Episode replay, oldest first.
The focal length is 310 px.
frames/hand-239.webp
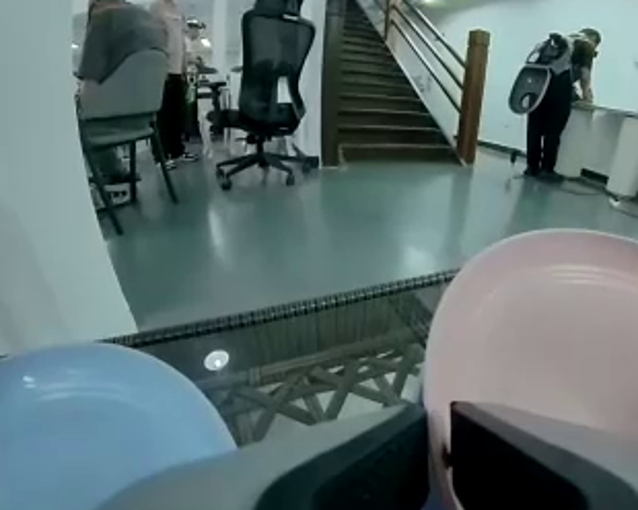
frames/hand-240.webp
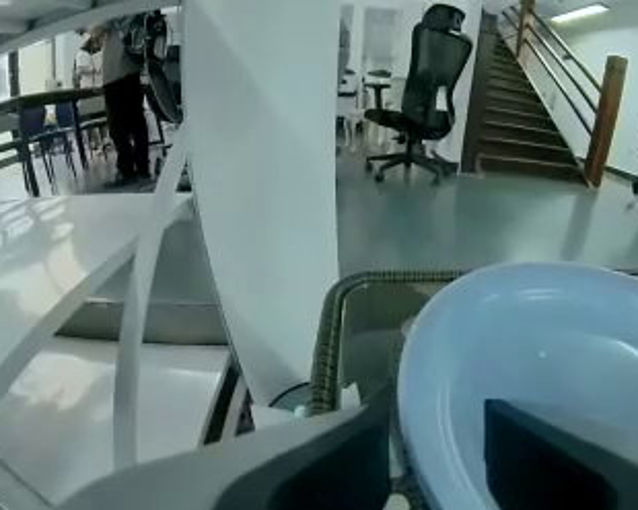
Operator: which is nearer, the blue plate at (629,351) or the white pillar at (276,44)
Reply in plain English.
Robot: Between the blue plate at (629,351) and the white pillar at (276,44), the one that comes first in depth is the blue plate.
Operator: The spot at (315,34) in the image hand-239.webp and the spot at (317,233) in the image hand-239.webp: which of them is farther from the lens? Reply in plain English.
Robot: From the camera's viewpoint, the farther of the spot at (315,34) in the image hand-239.webp and the spot at (317,233) in the image hand-239.webp is the spot at (315,34) in the image hand-239.webp.
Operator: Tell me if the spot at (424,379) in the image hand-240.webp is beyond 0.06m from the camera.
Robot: Yes
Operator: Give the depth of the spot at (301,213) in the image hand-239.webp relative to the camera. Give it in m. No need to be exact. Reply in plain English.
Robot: The spot at (301,213) in the image hand-239.webp lies at roughly 1.6m from the camera.
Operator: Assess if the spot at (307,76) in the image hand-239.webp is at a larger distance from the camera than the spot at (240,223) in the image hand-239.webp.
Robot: Yes
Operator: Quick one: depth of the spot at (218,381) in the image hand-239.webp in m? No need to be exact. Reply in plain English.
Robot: The distance between the lens and the spot at (218,381) in the image hand-239.webp is 0.2m.
